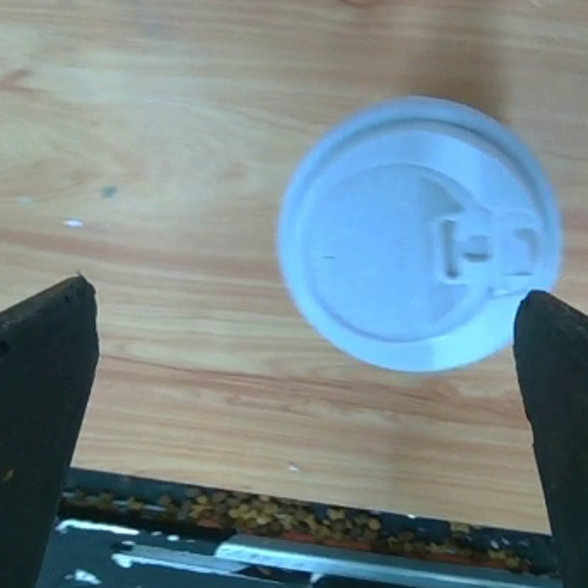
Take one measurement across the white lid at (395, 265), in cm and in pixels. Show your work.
True span ≈ 8.8 cm
Opposite edges: (336, 344), (501, 125)
Apparent span = √((501 - 336)² + (344 - 125)²) = 274 px
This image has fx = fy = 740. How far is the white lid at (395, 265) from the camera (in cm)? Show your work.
Depth = focal length × true span / apparent span = 740 × 8.8 / 274 = 23.8 cm
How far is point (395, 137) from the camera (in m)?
0.218
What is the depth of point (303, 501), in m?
0.402
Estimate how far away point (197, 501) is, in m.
0.408
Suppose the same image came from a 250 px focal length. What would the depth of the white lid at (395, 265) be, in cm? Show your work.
Depth = focal length × true span / apparent span = 250 × 8.8 / 274 = 8.0 cm
